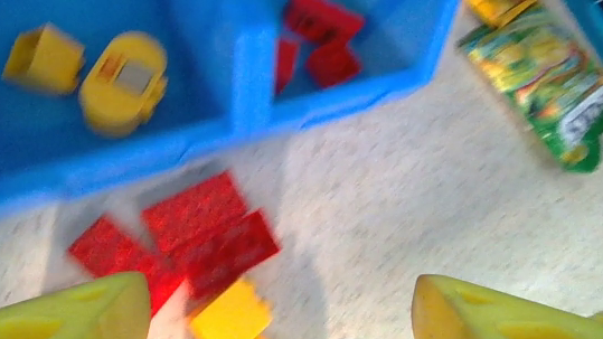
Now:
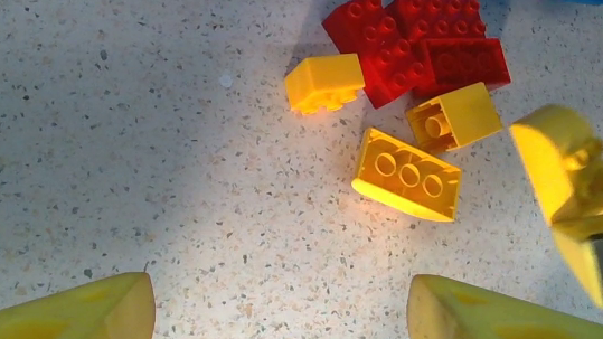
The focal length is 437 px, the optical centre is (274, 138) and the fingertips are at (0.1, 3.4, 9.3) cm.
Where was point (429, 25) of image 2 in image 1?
[178, 230]
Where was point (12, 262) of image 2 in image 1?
out of view
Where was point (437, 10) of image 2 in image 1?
[186, 209]
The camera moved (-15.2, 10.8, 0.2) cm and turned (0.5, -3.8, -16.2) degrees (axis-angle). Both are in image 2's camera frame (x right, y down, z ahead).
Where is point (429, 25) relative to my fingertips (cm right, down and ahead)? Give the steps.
Same point in image 1: (178, 230)
Lens distortion: small
Without the rotation = (178, 230) rotated by (-0.5, 3.8, 16.2) degrees = (185, 207)
Shift in x = 185 - 429 = -244 px
Pixels from centre = 185 - 274 = -89 px
Depth = (focal length * move right - pixels from centre * move ahead) / shift = (437 * (-15.2) - (-89) * 0.2) / (-244) = (-6642.4 - (-17.8)) / (-244) = -6624.6 / (-244) = 27.2 cm
Right of the camera = (x - centre x) * depth / focal length = (429 - 274) * 27.2 / 437 = 9.6 cm
Down from the camera = (y - centre y) * depth / focal length = (25 - 138) * 27.2 / 437 = -7.0 cm
From the fingertips = (right, down, depth) - fingertips = (9.6, -7.0, 27.2) - (0.1, 3.4, 9.3) = (9.5, -10.4, 17.9) cm
Is that point where the fingertips would close? no
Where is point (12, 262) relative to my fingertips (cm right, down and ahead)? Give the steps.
Same point in image 1: out of view, so can't triangulate
Depth by eye ~ 18.4 cm
Right of the camera = (x - centre x) * depth / focal length = (12 - 274) * 18.4 / 437 = -11.0 cm
Down from the camera = (y - centre y) * depth / focal length = (262 - 138) * 18.4 / 437 = 5.2 cm
From the fingertips = (right, down, depth) - fingertips = (-11.0, 5.2, 18.4) - (0.1, 3.4, 9.3) = (-11.1, 1.8, 9.1) cm
Is that point where the fingertips would close? no
